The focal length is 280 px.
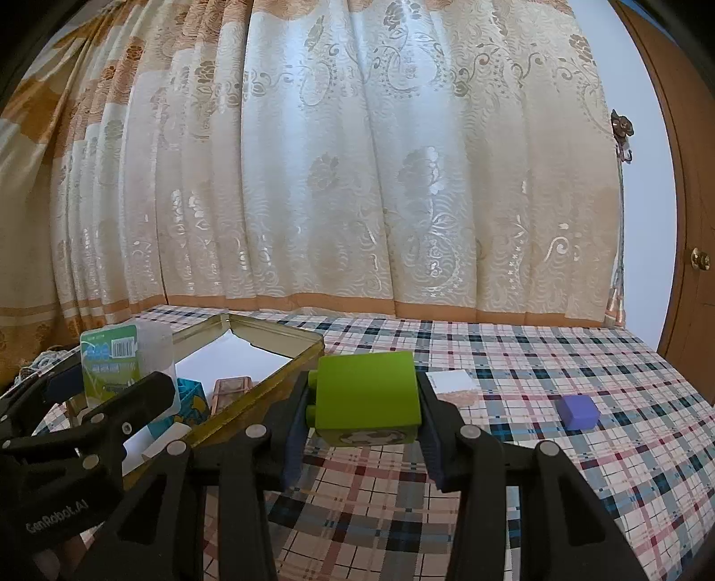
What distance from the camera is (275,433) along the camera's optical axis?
0.244ft

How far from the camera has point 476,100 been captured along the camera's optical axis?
34.7cm

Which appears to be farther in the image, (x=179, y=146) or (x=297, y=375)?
(x=179, y=146)

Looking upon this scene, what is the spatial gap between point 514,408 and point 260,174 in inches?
21.40

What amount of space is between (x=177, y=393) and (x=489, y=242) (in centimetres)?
46.6

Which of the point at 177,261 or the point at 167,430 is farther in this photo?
the point at 177,261

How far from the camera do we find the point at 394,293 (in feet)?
1.628

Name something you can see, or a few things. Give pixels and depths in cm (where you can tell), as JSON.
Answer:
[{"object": "green toy block", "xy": [364, 396], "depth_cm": 9.6}, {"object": "brown box", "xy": [233, 391]}, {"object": "purple cube", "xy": [579, 411], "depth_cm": 19.5}]

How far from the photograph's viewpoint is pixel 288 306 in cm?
54.2

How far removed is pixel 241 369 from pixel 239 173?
375mm

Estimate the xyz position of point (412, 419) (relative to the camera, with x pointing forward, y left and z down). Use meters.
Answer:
(0.089, -0.018, 0.039)

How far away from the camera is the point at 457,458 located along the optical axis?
0.220 ft

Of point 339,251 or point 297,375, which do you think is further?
point 339,251

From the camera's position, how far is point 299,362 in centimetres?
26.9

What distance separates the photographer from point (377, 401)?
94mm

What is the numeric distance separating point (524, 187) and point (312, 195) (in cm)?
37.6

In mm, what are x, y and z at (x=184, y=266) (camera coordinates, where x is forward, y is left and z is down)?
(568, 431, -101)

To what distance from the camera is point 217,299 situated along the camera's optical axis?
0.578 metres
